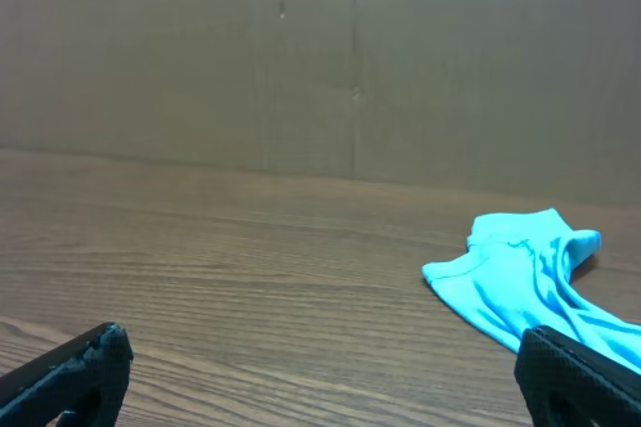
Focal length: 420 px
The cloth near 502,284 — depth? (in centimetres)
36.9 cm from the camera.
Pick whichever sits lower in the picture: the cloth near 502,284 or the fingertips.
The fingertips are lower in the picture.
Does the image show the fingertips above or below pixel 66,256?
In the image, the fingertips are below pixel 66,256.
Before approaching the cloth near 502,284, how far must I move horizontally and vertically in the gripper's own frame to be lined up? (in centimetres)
The gripper should go 15.8 cm right and 15.6 cm down.
